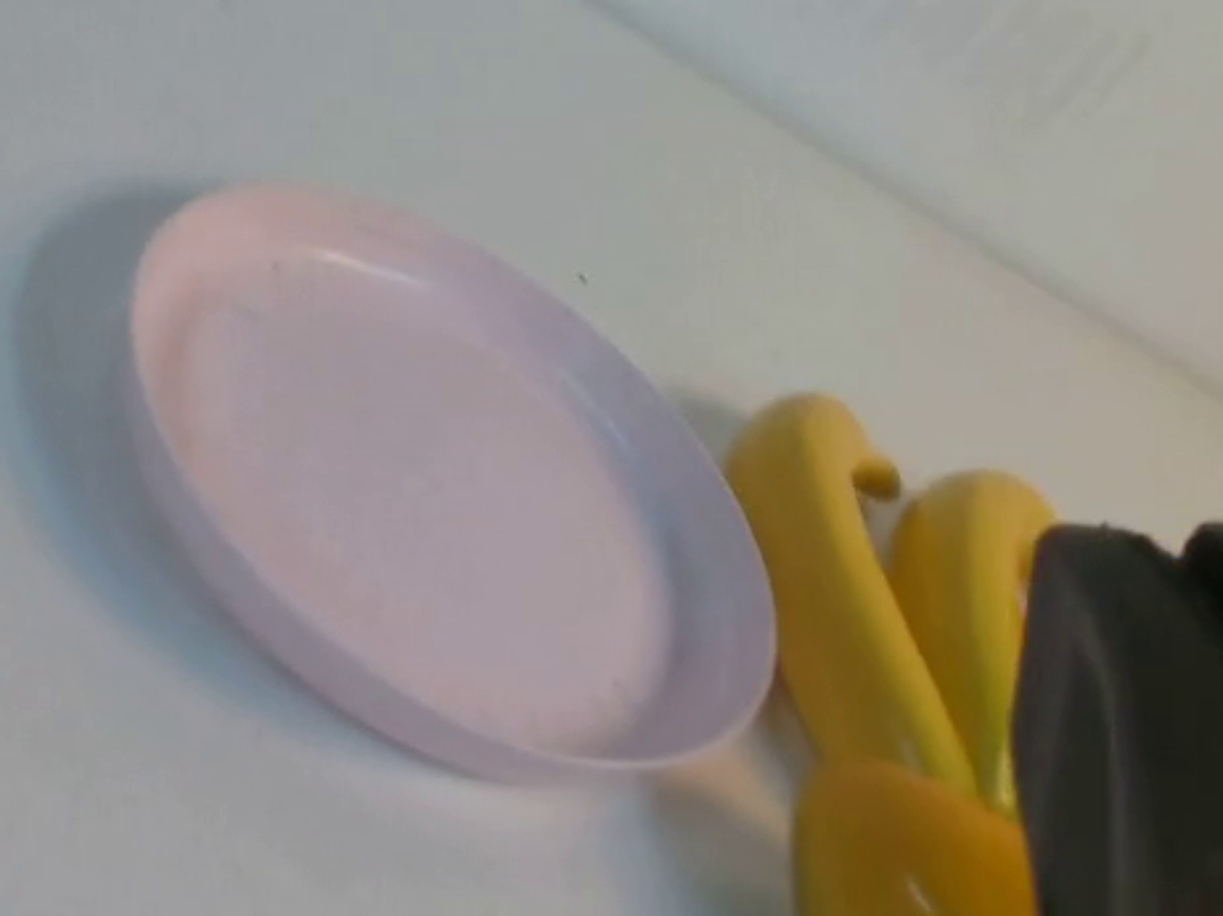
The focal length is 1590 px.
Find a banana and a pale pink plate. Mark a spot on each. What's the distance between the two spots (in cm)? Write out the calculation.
Banana: at (964, 538), depth: about 45.7 cm
Pale pink plate: at (411, 469), depth: about 39.6 cm
Offset in the image plane: about 15.5 cm
Depth offset = 45.7 - 39.6 = 6.1 cm
Total distance = sqrt(offset in the image plane^2 + depth offset^2) = sqrt(15.5^2 + 6.1^2) = 16.7 cm
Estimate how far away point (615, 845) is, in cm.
34.3
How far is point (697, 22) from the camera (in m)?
0.776
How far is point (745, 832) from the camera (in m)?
0.372
